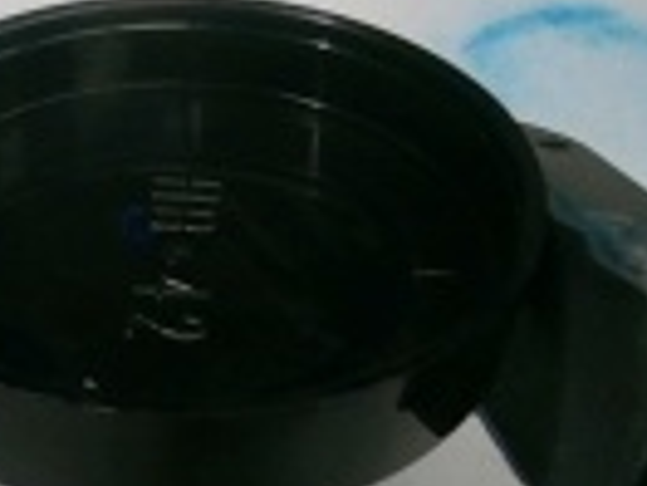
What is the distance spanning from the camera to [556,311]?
0.095 m

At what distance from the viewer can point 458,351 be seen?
8.4cm

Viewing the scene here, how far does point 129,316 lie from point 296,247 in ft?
0.059

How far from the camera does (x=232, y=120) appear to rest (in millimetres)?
111

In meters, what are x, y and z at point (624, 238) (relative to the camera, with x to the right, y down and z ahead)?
(0.023, 0.000, 0.089)

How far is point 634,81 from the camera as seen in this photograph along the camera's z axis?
17.9cm

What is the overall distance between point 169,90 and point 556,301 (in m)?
0.043

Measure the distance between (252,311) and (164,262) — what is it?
0.010 metres

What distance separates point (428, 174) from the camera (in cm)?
10.6

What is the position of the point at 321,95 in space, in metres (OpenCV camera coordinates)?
(-0.001, -0.015, 0.110)

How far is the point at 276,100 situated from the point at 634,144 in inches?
3.14

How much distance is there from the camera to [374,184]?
10.9cm

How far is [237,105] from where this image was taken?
0.110m

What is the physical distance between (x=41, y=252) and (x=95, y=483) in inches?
1.26

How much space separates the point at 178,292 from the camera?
0.102m

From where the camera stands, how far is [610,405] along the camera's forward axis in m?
0.087

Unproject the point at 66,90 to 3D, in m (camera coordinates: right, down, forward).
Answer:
(-0.026, -0.016, 0.106)

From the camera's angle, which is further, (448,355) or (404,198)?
(404,198)

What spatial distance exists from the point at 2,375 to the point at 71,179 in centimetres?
3.8

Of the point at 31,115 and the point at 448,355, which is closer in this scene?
the point at 448,355
